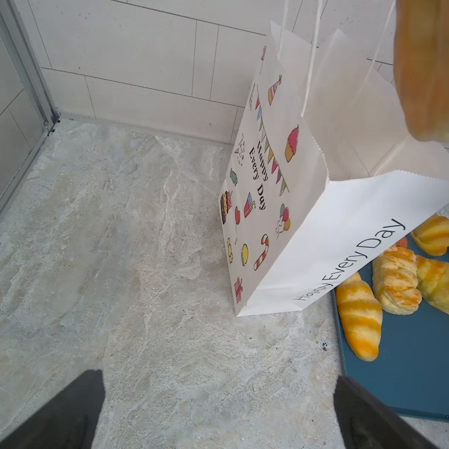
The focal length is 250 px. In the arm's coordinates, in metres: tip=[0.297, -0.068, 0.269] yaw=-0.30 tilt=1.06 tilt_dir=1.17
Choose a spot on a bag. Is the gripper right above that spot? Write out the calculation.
Bag: pixel (333, 184)
Going straight down, the gripper lands at: (181, 407)
Gap right in the picture ≈ 0.075 m
Gap up in the picture ≈ 0.104 m
Picture right, in the arm's axes = (cos(yaw), sin(yaw)) = (cos(-0.30), sin(-0.30)) = (0.955, -0.296)
Picture up, in the arm's axes = (-sin(yaw), cos(yaw)) = (0.296, 0.955)
Move = gap right × picture right + gap up × picture up = 0.075 × (0.955, -0.296) + 0.104 × (0.296, 0.955) = (0.102, 0.077) m
Target = tip + move = (0.297, -0.068) + (0.102, 0.077) = (0.399, 0.009) m
Distance to move = √(0.102² + 0.077²) = 0.128 m
Lined up (within 0.02 m)? 0.128 ≥ 0.02, so no
